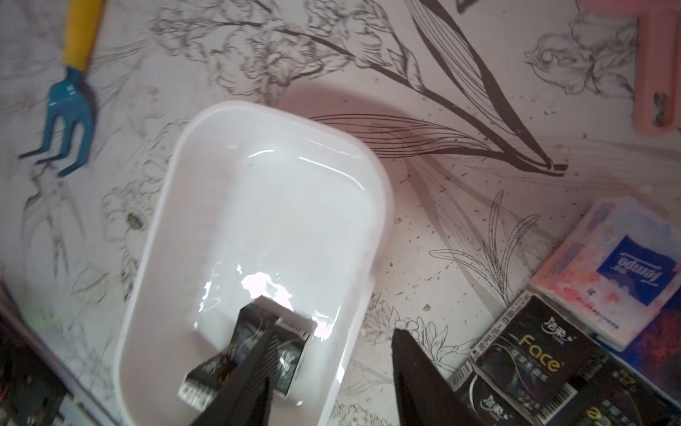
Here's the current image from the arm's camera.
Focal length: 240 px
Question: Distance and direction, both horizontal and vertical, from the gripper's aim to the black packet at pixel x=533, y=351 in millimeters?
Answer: The offset is 135 millimeters to the right and 66 millimeters down.

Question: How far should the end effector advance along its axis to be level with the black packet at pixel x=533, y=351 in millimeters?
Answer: Estimated 44 millimeters.

